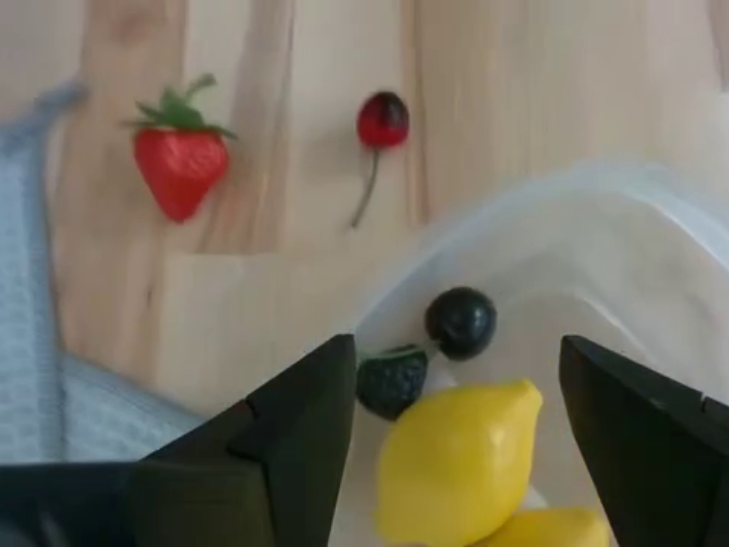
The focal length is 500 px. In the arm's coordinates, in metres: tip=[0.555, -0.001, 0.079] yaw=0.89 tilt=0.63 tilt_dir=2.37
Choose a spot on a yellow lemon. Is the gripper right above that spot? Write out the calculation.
Yellow lemon: at (457, 464)
Spot straight below the gripper: (439, 376)
Gap right in the picture ≈ 0.002 m
Gap up in the picture ≈ -0.026 m
Picture right, in the arm's axes = (cos(yaw), sin(yaw)) = (cos(0.89), sin(0.89)) = (0.629, 0.777)
Picture up, in the arm's axes = (-sin(yaw), cos(yaw)) = (-0.777, 0.629)
Move = gap right · picture right + gap up · picture up = 0.002 · (0.629, 0.777) + (-0.026) · (-0.777, 0.629) = (0.021, -0.015) m
New position = tip + move = (0.555, -0.001) + (0.021, -0.015) = (0.576, -0.016) m
Distance to move = √(0.021² + (-0.015)²) = 0.026 m
Lined up (within 0.02 m)? 0.026 ≥ 0.02, so no
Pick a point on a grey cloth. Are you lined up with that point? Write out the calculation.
Grey cloth: at (2, 289)
Spot straight below the gripper: (439, 376)
Gap right in the picture ≈ -0.156 m
Gap up in the picture ≈ 0.028 m
Picture right, in the arm's axes = (cos(yaw), sin(yaw)) = (cos(0.89), sin(0.89)) = (0.629, 0.777)
Picture up, in the arm's axes = (-sin(yaw), cos(yaw)) = (-0.777, 0.629)
Move = gap right · picture right + gap up · picture up = -0.156 · (0.629, 0.777) + 0.028 · (-0.777, 0.629) = (-0.120, -0.104) m
New position = tip + move = (0.555, -0.001) + (-0.120, -0.104) = (0.435, -0.105) m
Distance to move = √((-0.120)² + (-0.104)²) = 0.159 m
Lined up (within 0.02 m)? 0.159 ≥ 0.02, so no
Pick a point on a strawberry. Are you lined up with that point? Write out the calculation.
Strawberry: at (179, 155)
Spot straight below the gripper: (439, 376)
Gap right in the picture ≈ -0.091 m
Gap up in the picture ≈ 0.071 m
Picture right, in the arm's axes = (cos(yaw), sin(yaw)) = (cos(0.89), sin(0.89)) = (0.629, 0.777)
Picture up, in the arm's axes = (-sin(yaw), cos(yaw)) = (-0.777, 0.629)
Move = gap right · picture right + gap up · picture up = -0.091 · (0.629, 0.777) + 0.071 · (-0.777, 0.629) = (-0.112, -0.026) m
New position = tip + move = (0.555, -0.001) + (-0.112, -0.026) = (0.443, -0.027) m
Distance to move = √((-0.112)² + (-0.026)²) = 0.115 m
Lined up (within 0.02 m)? 0.115 ≥ 0.02, so no
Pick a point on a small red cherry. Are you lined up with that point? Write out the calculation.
Small red cherry: at (381, 119)
Spot straight below the gripper: (439, 376)
Gap right in the picture ≈ -0.023 m
Gap up in the picture ≈ 0.095 m
Picture right, in the arm's axes = (cos(yaw), sin(yaw)) = (cos(0.89), sin(0.89)) = (0.629, 0.777)
Picture up, in the arm's axes = (-sin(yaw), cos(yaw)) = (-0.777, 0.629)
Move = gap right · picture right + gap up · picture up = -0.023 · (0.629, 0.777) + 0.095 · (-0.777, 0.629) = (-0.088, 0.042) m
New position = tip + move = (0.555, -0.001) + (-0.088, 0.042) = (0.467, 0.041) m
Distance to move = √((-0.088)² + 0.042²) = 0.098 m
Lined up (within 0.02 m)? 0.098 ≥ 0.02, so no
